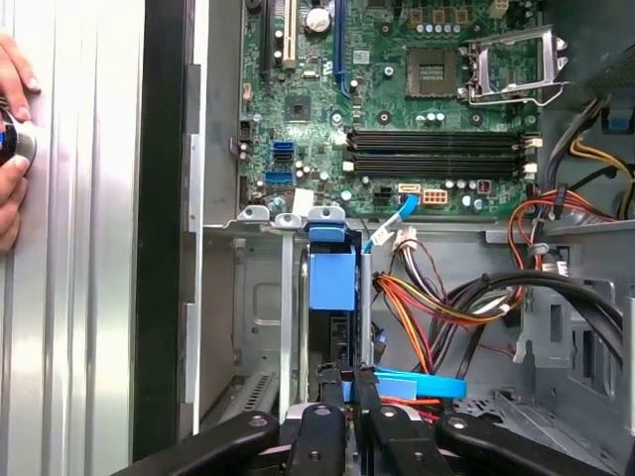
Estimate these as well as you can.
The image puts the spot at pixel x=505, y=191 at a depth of 13 inches.
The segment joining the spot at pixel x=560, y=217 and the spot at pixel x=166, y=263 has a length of 11 inches.
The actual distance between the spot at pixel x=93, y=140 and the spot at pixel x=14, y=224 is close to 4 inches.
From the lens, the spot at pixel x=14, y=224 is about 14 inches away.
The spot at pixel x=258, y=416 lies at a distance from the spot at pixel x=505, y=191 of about 11 inches.
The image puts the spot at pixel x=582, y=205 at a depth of 11 inches.
